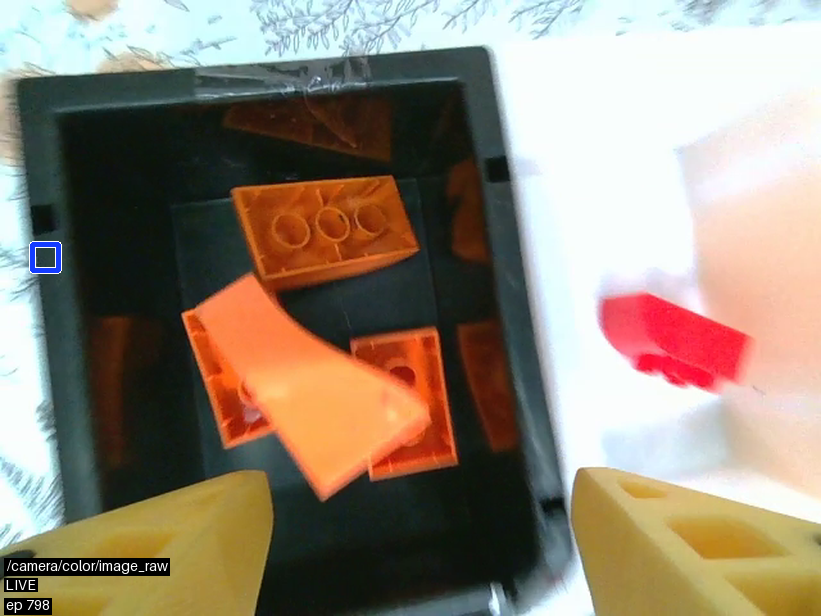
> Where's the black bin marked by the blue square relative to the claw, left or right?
left
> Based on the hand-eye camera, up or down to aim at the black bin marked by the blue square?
up
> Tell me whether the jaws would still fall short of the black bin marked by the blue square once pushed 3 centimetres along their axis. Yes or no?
yes
